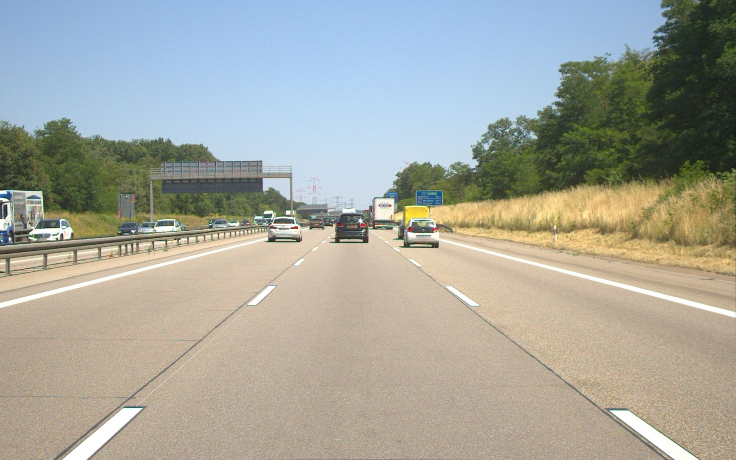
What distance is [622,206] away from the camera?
64296 mm

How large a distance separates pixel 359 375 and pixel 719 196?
130 ft

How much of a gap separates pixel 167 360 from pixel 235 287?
1353cm

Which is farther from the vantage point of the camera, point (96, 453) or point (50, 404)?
point (50, 404)

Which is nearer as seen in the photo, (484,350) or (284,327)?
(484,350)

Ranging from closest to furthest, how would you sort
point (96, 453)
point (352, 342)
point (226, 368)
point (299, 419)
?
point (96, 453) < point (299, 419) < point (226, 368) < point (352, 342)

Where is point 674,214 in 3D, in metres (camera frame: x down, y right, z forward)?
(-0.43, 12.32, 52.42)

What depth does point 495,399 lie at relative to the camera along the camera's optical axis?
10888 millimetres

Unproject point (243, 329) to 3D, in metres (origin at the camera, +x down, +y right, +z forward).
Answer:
(1.35, -1.60, 17.25)

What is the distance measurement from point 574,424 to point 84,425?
357 cm

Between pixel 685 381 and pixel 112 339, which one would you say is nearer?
pixel 685 381

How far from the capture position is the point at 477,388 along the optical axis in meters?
11.8

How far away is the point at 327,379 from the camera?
477 inches

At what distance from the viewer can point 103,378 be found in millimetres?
12038

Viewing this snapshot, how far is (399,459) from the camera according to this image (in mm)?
8138

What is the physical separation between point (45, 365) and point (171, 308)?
295 inches

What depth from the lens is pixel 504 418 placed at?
9888mm

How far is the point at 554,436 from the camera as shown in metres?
9.07

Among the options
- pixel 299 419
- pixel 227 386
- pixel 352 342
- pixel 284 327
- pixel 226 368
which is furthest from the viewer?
pixel 284 327

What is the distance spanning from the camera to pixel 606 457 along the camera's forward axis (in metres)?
8.28

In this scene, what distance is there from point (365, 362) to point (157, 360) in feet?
7.03

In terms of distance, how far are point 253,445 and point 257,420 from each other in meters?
1.04

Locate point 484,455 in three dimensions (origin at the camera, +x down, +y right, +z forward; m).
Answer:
(1.45, 0.75, 8.34)
